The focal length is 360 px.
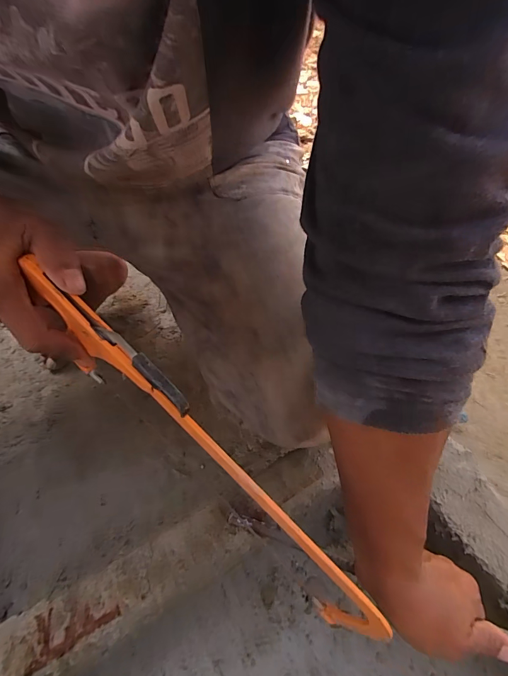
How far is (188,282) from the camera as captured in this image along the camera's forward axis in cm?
38.5

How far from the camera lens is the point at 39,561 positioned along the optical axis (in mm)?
471

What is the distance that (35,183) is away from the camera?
401 mm

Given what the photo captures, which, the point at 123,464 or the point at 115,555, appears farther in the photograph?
the point at 123,464

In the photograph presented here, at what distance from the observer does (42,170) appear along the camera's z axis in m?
0.404

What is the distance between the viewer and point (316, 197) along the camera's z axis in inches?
7.84

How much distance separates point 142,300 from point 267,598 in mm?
582

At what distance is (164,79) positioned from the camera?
0.192 m

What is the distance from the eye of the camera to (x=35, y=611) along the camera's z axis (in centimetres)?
32.6

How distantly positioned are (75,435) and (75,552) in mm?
173

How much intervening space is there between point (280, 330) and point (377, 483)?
0.152 metres

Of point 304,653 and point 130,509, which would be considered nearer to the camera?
point 304,653

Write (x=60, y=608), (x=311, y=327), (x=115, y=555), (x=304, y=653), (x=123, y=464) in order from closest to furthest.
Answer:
1. (x=311, y=327)
2. (x=60, y=608)
3. (x=304, y=653)
4. (x=115, y=555)
5. (x=123, y=464)

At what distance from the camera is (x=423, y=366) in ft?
0.614

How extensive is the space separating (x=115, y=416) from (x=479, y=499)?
53.3cm

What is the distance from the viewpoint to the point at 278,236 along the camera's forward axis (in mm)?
363

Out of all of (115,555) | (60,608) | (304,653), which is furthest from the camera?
(115,555)

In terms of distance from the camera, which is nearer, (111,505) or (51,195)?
(51,195)

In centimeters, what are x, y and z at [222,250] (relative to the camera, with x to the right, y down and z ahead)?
(-3.0, -9.0, 37.0)

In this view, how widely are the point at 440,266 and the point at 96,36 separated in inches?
7.72

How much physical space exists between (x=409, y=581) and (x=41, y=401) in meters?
0.615

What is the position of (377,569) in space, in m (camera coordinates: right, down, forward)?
(0.098, 0.184, 0.270)

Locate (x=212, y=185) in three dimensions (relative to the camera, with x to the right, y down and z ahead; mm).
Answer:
(-44, -168, 400)
